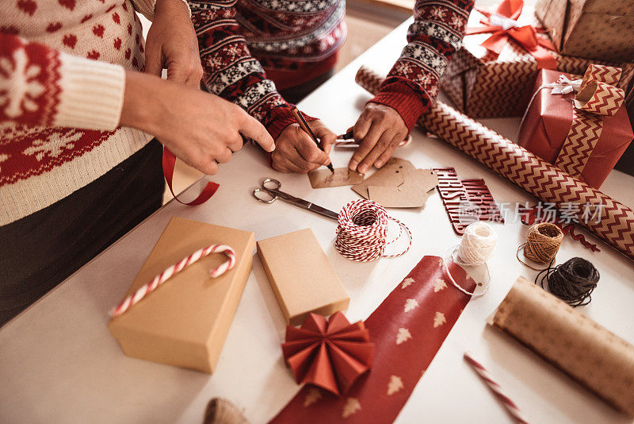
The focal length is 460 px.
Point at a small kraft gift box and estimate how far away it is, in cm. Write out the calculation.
Pixel: (185, 298)
Endpoints: (150, 360), (225, 228)
Span in pixels = sqrt((225 - 150)^2 + (360 - 228)^2) = 152 px
Real span: about 15.7 cm
Distance from the camera = focal length * real span / span in pixels = 460 * 15.7 / 152 = 47.5 cm
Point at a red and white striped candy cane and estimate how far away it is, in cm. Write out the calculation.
Pixel: (177, 270)
Endpoints: (110, 313), (232, 249)
Span in pixels = sqrt((232 - 110)^2 + (313 - 249)^2) = 138 px
Real span: about 14.8 cm
Distance from the camera = focal length * real span / span in pixels = 460 * 14.8 / 138 = 49.3 cm
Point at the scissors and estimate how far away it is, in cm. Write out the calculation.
Pixel: (286, 197)
Endpoints: (257, 187), (338, 217)
Span in pixels = sqrt((338 - 257)^2 + (217 - 187)^2) = 86 px
Real span: about 12.5 cm
Distance from the camera = focal length * real span / span in pixels = 460 * 12.5 / 86 = 66.9 cm
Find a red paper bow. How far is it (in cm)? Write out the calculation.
Pixel: (328, 352)
Endpoints: (282, 347), (373, 356)
Span in pixels = sqrt((373 - 282)^2 + (356 - 347)^2) = 91 px
Real span: about 9.4 cm
Distance from the camera = focal length * real span / span in pixels = 460 * 9.4 / 91 = 47.5 cm
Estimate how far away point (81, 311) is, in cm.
51.7
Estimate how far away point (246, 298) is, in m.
0.54
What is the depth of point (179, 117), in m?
0.47
